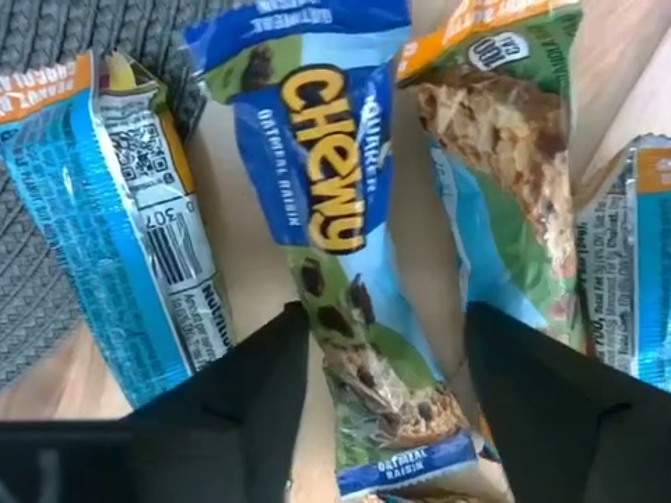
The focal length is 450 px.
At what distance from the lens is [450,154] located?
8.5 cm

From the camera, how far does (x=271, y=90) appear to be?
72 mm

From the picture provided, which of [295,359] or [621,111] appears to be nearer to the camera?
[295,359]

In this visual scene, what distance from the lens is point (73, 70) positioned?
95 millimetres

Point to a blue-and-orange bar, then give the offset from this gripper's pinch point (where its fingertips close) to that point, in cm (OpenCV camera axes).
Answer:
[119, 210], offset (-5.8, -2.6, -1.6)

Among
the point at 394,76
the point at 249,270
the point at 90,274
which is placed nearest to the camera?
the point at 394,76

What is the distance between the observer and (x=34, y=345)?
0.402 ft

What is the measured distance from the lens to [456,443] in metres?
0.115

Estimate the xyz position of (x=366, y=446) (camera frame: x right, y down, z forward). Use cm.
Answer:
(0.8, 4.8, 11.2)

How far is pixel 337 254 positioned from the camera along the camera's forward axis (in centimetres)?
8.5

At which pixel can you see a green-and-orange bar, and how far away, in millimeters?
[503,154], 81 millimeters

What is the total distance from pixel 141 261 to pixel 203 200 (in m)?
0.023

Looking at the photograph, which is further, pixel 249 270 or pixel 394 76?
pixel 249 270

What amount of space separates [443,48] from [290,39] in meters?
0.027

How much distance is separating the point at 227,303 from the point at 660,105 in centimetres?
11.9

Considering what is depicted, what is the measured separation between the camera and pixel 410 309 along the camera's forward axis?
0.098 meters

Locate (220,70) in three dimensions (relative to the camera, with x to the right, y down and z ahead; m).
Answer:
(-0.018, -0.029, 0.072)

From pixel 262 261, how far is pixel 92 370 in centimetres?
5.6

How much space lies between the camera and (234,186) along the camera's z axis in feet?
0.366
